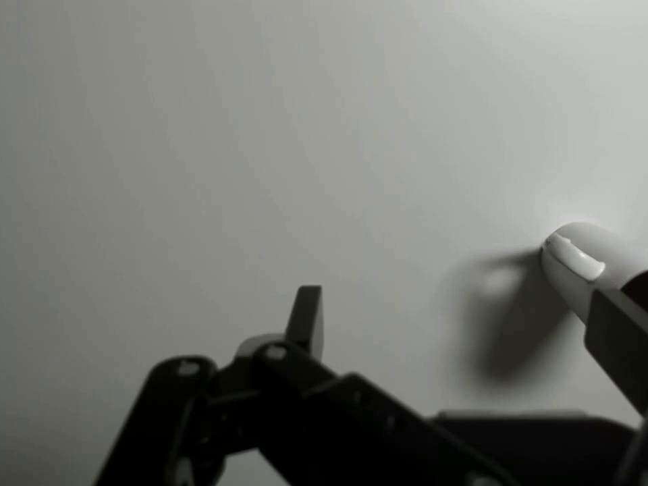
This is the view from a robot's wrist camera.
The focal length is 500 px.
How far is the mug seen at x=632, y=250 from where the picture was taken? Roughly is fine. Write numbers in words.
three hundred fifty-nine millimetres
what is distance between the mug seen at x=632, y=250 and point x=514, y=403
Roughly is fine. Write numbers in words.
two hundred thirty-two millimetres
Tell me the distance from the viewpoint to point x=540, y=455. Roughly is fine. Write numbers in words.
eighty-three millimetres
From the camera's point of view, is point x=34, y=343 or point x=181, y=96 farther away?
point x=34, y=343
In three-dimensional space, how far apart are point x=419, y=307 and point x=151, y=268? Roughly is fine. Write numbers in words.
two hundred forty-nine millimetres
